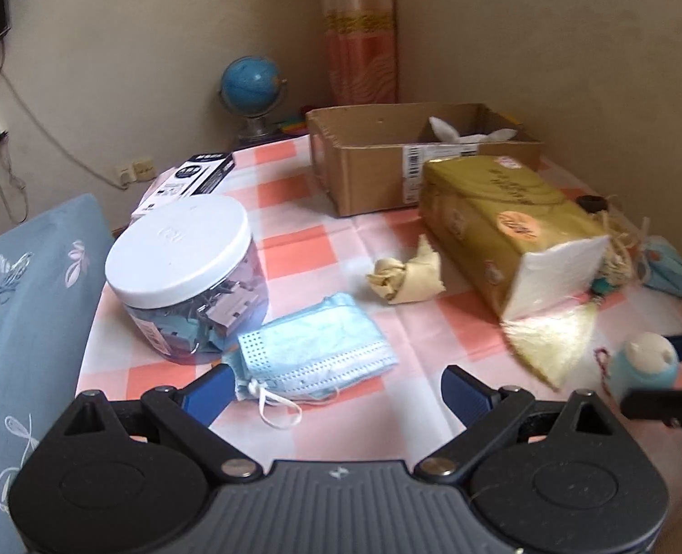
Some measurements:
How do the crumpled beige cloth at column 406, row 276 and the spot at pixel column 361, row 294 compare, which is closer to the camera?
the crumpled beige cloth at column 406, row 276
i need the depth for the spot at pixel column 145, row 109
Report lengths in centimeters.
101.0 centimeters
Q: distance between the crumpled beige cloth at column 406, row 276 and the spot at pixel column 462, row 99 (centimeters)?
57.8 centimeters
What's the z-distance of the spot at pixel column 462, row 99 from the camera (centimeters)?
60.2 centimeters
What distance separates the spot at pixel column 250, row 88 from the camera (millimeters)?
926 millimeters
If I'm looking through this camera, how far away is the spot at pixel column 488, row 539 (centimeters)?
3.8 centimeters
